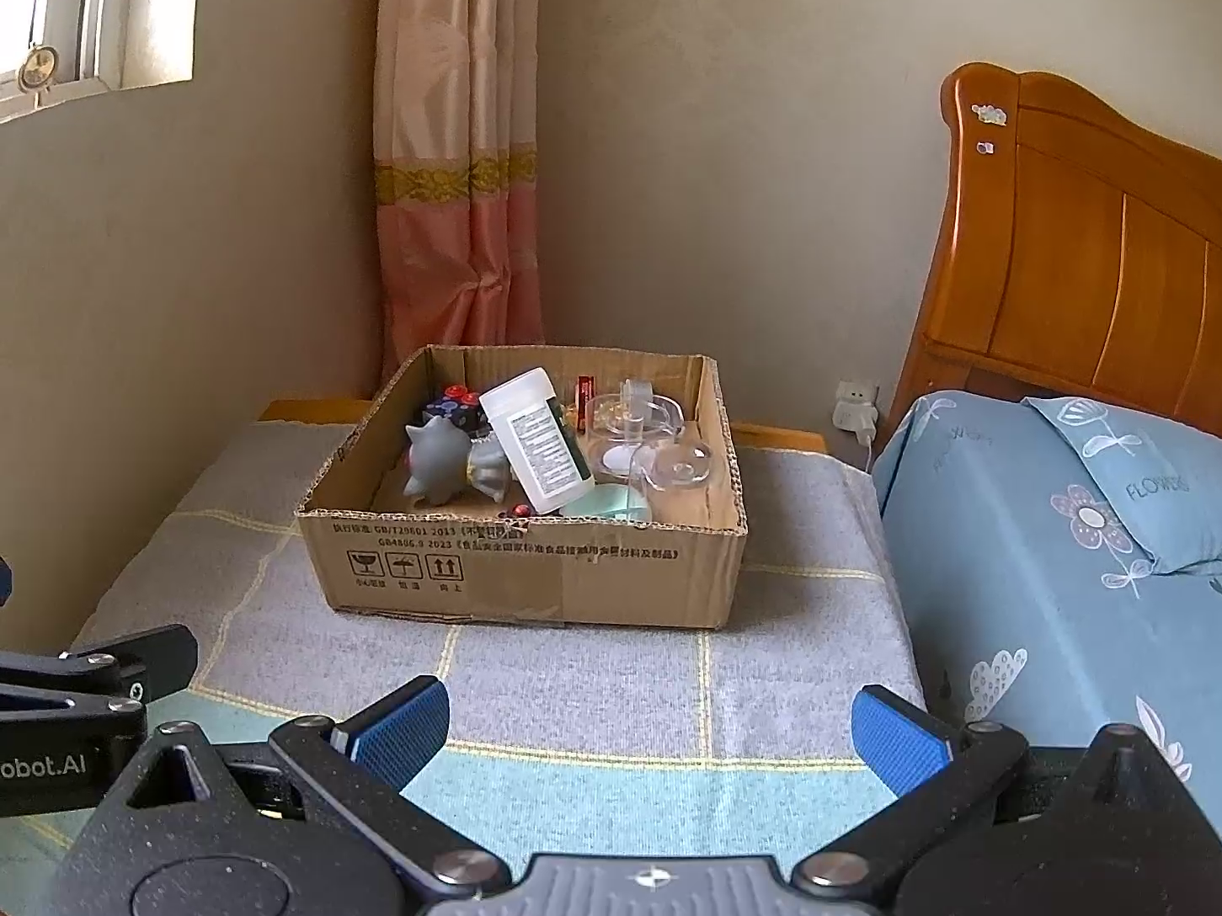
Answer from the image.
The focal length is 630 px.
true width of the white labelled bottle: 0.04m
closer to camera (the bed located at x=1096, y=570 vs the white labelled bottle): The white labelled bottle
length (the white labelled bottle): 0.08m
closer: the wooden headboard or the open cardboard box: The open cardboard box
